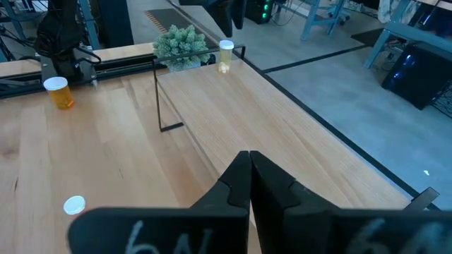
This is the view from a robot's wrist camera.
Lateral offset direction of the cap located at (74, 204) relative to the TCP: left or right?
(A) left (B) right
A
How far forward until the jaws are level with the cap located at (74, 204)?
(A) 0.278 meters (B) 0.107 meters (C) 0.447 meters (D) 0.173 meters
D
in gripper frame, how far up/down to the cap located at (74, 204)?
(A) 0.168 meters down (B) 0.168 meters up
A
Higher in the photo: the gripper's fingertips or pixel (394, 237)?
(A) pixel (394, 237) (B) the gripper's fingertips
B
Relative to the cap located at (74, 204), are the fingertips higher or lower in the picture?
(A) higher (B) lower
A
